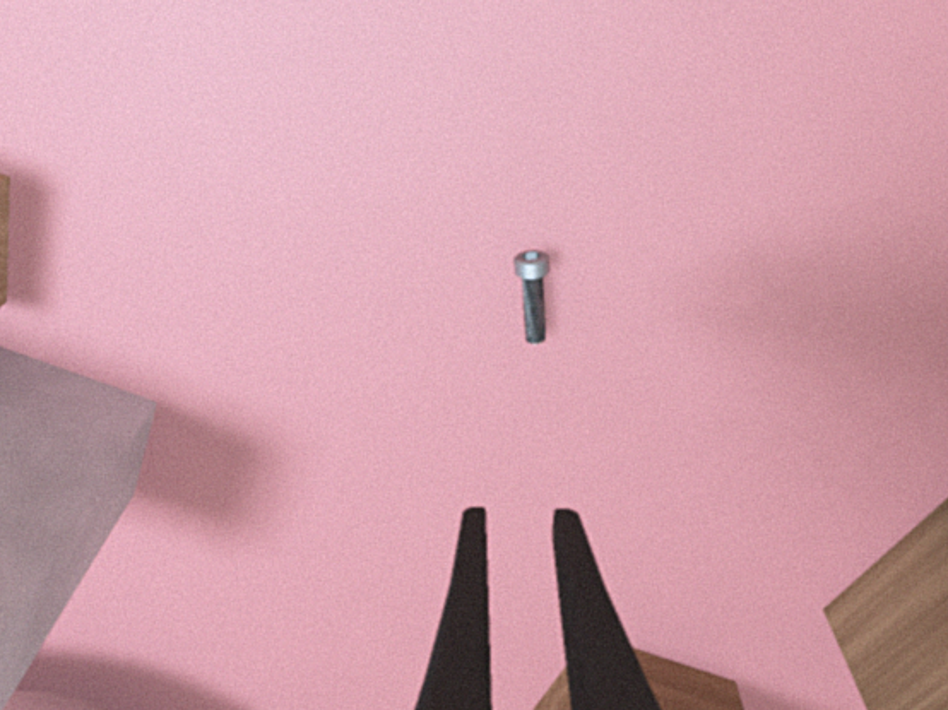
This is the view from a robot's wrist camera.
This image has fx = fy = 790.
What's the approach distance from the fingertips to the bolt? Report lengths in inches. Format: JSON
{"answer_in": 3.7}
How far should you strafe to line up with the bolt? Report lengths in inches. Format: JSON Count right as positive.
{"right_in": 0.3}
Tool tip moves 2 in along its heading. Still short of the spot at 77,654 afterwards? Format: JSON
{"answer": true}
